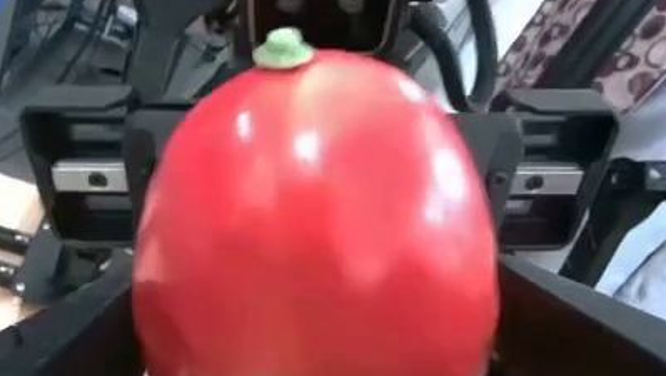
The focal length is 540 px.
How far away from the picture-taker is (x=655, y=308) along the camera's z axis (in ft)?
6.171

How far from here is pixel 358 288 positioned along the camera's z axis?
0.071 m

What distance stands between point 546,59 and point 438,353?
10.210ft

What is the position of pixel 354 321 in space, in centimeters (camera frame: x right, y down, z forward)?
(0.3, 1.7, 7.1)

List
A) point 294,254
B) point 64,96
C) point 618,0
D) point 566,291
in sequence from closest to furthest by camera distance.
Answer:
point 294,254 → point 566,291 → point 64,96 → point 618,0

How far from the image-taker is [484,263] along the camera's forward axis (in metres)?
0.079

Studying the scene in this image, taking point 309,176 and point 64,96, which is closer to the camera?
point 309,176

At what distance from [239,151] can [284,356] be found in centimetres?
2.8

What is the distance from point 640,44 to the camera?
2373 mm

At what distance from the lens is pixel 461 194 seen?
0.078m

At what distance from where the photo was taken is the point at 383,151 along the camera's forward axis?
0.074 meters

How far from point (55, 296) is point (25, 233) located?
0.108 m

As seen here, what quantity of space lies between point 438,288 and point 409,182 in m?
0.014

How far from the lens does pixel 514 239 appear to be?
191mm

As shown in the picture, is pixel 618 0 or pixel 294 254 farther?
pixel 618 0

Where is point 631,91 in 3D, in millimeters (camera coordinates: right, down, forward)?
(1198, -392, 2326)

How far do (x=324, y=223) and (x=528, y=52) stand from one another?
10.925 feet

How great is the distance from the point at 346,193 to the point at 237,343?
0.082 feet

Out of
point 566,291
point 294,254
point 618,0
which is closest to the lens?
point 294,254

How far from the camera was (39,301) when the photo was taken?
56.2 centimetres

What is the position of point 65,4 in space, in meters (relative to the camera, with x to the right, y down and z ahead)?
(-1.143, -0.787, 2.188)

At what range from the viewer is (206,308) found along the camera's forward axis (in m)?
0.073

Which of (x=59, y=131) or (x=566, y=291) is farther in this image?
(x=59, y=131)
